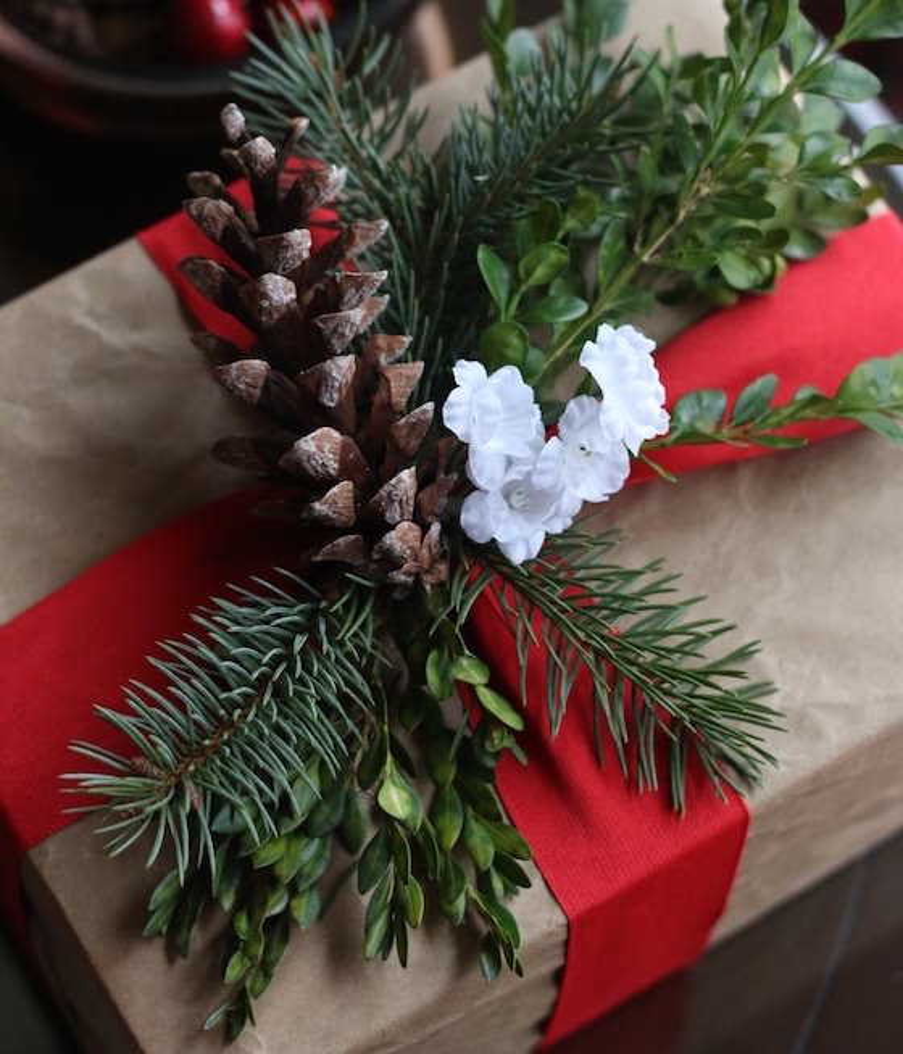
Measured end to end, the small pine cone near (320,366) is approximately 12.5 cm.
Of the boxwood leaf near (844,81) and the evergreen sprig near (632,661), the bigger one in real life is the evergreen sprig.
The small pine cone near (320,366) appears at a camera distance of 54.5 cm.
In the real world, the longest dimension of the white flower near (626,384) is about 3.1 cm.
